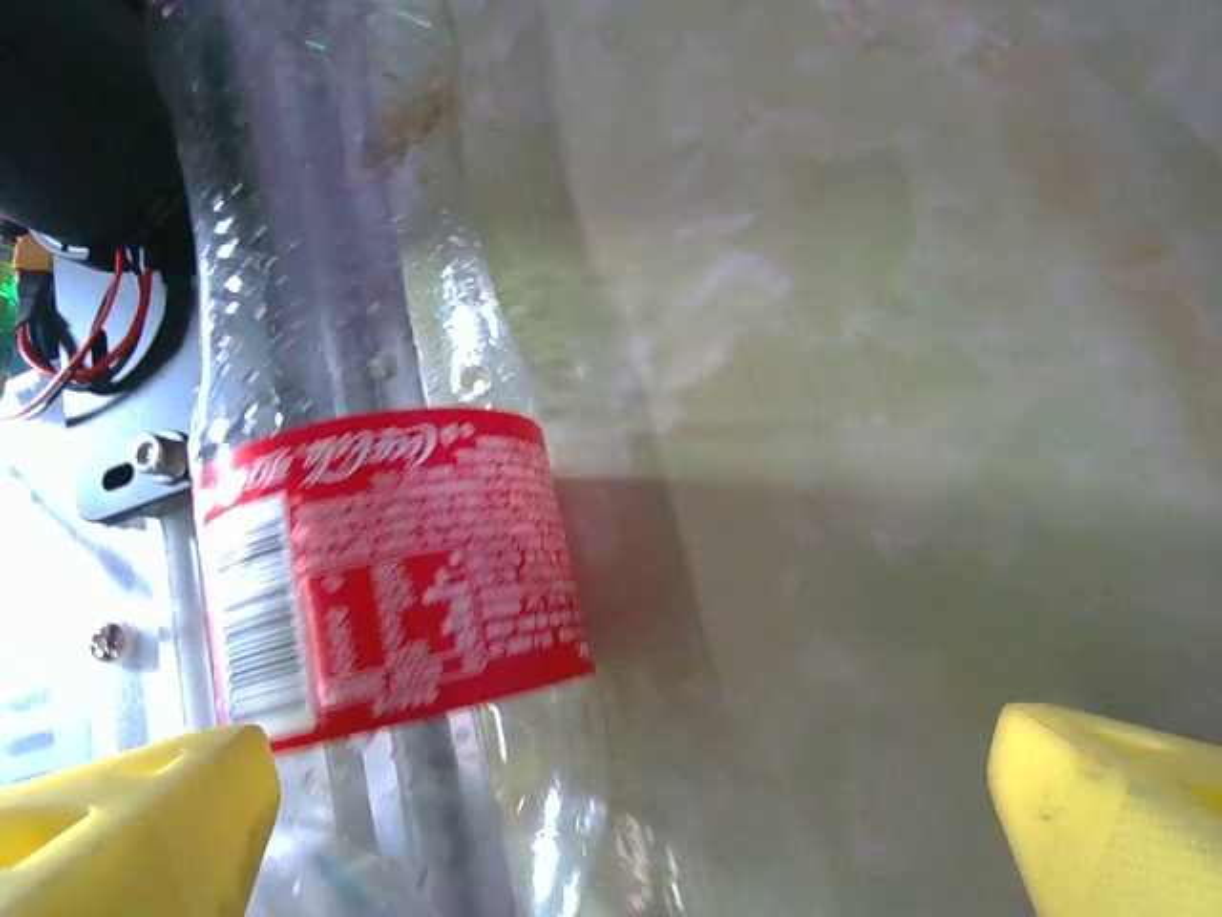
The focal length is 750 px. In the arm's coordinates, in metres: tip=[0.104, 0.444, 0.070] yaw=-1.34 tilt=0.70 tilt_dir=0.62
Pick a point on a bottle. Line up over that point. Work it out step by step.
Bottle: at (396, 631)
Going straight down, the gripper lands at: (717, 700)
Offset right in the picture ≈ -0.036 m
Offset up in the picture ≈ 0.015 m
Picture right, in the arm's axes = (cos(yaw), sin(yaw)) = (cos(-1.34), sin(-1.34)) = (0.229, -0.973)
Picture up, in the arm's axes = (-sin(yaw), cos(yaw)) = (0.973, 0.229)
Move = offset right * picture right + offset up * picture up = -0.036 * (0.229, -0.973) + 0.015 * (0.973, 0.229) = (0.006, 0.038) m
Goal = tip + move = (0.104, 0.444) + (0.006, 0.038) = (0.110, 0.482) m
Distance to move = sqrt(0.006^2 + 0.038^2) = 0.038 m
Lined up already (within 0.02 m)? 0.038 >= 0.02, so no
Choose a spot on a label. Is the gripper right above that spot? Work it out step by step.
Label: at (384, 553)
Going straight down, the gripper lands at: (717, 700)
Offset right in the picture ≈ -0.038 m
Offset up in the picture ≈ 0.026 m
Picture right, in the arm's axes = (cos(yaw), sin(yaw)) = (cos(-1.34), sin(-1.34)) = (0.229, -0.973)
Picture up, in the arm's axes = (-sin(yaw), cos(yaw)) = (0.973, 0.229)
Move = offset right * picture right + offset up * picture up = -0.038 * (0.229, -0.973) + 0.026 * (0.973, 0.229) = (0.017, 0.043) m
Goal = tip + move = (0.104, 0.444) + (0.017, 0.043) = (0.121, 0.487) m
Distance to move = sqrt(0.017^2 + 0.043^2) = 0.046 m
Lined up (within 0.02 m)? 0.046 >= 0.02, so no
